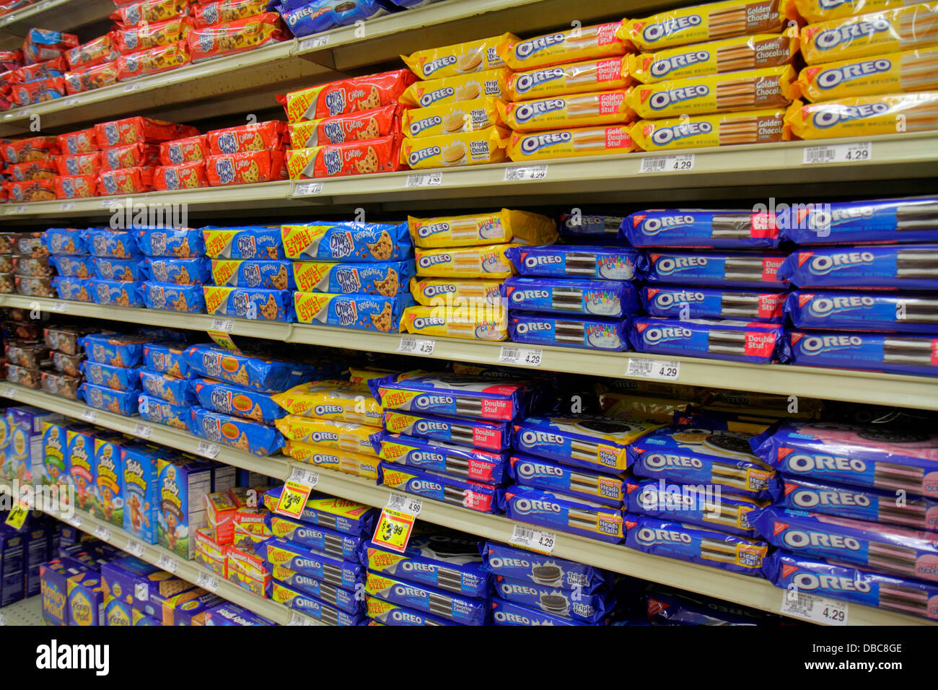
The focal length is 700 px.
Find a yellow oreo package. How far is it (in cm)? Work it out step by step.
Pixel: (713, 93)
Edges: (629, 105), (794, 78)
Apparent size = √((794 - 629)² + (105 - 78)²) = 167 px
True size ≈ 20.8 cm
Depth = focal length · true size / apparent size = 700 · 20.8 / 167 = 87.2 cm
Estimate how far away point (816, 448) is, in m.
0.841
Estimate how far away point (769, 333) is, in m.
0.862
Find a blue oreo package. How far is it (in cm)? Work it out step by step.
Pixel: (700, 229)
Edges: (620, 229), (778, 229)
Apparent size = 778 - 620 = 158 px
True size ≈ 20.3 cm
Depth = focal length · true size / apparent size = 700 · 20.3 / 158 = 89.9 cm
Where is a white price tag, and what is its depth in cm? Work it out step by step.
Pixel: (814, 608)
Edges: (781, 600), (847, 615)
Apparent size = √((847 - 781)² + (615 - 600)²) = 68 px
True size ≈ 8.1 cm
Depth = focal length · true size / apparent size = 700 · 8.1 / 68 = 83.4 cm
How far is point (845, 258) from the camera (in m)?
0.811
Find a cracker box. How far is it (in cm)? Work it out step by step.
Pixel: (181, 503)
Edges: (177, 553), (185, 461)
Apparent size = √((185 - 177)² + (553 - 461)²) = 92 px
True size ≈ 20.2 cm
Depth = focal length · true size / apparent size = 700 · 20.2 / 92 = 153.7 cm
